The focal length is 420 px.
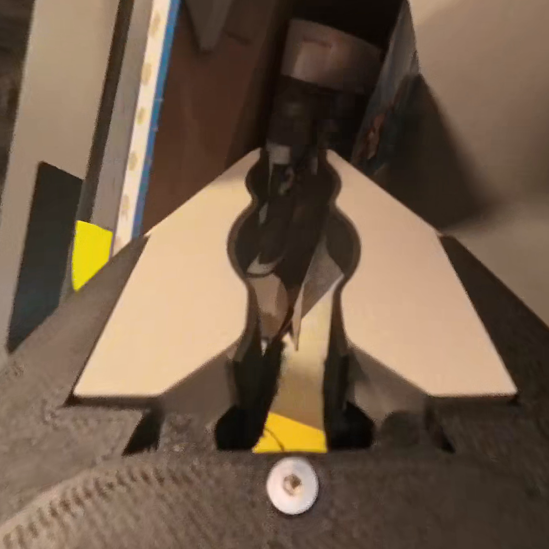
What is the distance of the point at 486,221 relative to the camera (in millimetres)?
254

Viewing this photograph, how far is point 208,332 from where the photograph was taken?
77 millimetres

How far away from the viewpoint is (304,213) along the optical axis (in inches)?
6.35

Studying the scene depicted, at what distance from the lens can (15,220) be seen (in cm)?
54.6

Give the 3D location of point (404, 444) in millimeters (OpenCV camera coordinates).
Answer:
(18, 22, 61)

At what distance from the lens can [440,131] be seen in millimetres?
257

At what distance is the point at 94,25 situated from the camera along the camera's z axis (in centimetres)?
42.1

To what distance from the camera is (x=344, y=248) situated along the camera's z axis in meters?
0.10

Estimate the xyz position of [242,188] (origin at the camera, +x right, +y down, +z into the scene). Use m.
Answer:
(-0.008, -0.024, 0.110)

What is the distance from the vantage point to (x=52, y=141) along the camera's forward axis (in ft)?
1.59

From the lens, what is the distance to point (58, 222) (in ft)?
1.63

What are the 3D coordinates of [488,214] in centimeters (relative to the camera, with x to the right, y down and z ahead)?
(13.4, -4.0, 25.3)
